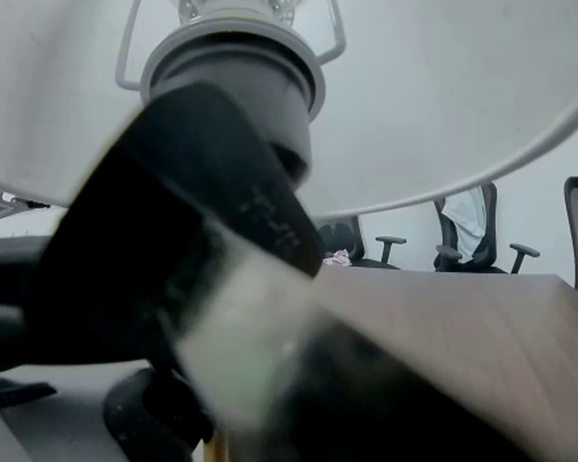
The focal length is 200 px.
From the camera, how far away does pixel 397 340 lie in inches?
10.28

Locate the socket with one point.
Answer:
(230,41)

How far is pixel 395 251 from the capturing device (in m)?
1.585

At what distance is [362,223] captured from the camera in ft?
5.543

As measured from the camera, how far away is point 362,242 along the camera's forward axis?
1630mm

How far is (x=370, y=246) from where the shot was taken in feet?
5.505

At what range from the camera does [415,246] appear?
1506mm

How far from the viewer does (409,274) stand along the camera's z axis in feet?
1.644

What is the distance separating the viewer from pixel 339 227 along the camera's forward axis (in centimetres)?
159.6
